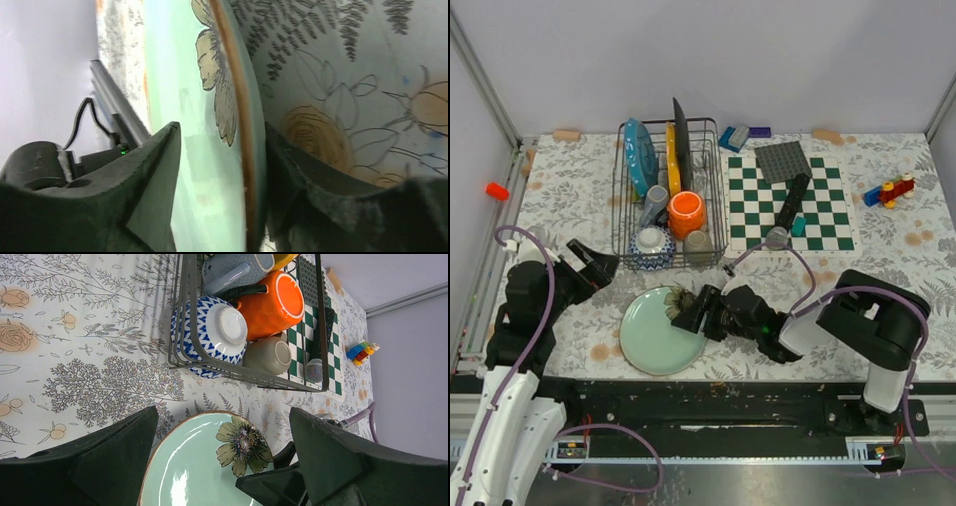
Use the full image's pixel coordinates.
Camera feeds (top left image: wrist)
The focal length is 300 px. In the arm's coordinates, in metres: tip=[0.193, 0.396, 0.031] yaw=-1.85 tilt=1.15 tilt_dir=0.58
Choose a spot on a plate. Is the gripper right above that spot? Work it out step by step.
Plate: at (201, 96)
Going straight down, the gripper lands at: (257, 120)
Gap right in the image ≈ -0.048 m
Gap up in the image ≈ 0.004 m
Image right, in the arm's axes = (cos(yaw), sin(yaw)) = (cos(-1.85), sin(-1.85)) = (-0.276, -0.961)
Image up, in the arm's axes = (-sin(yaw), cos(yaw)) = (0.961, -0.276)
Move = gap right · image right + gap up · image up = -0.048 · (-0.276, -0.961) + 0.004 · (0.961, -0.276) = (0.017, 0.045) m
New position = tip + move = (0.193, 0.396) + (0.017, 0.045) = (0.210, 0.441) m
Length of the move = √(0.017² + 0.045²) = 0.048 m
Lined up (within 0.02 m)? 0.048 ≥ 0.02, so no
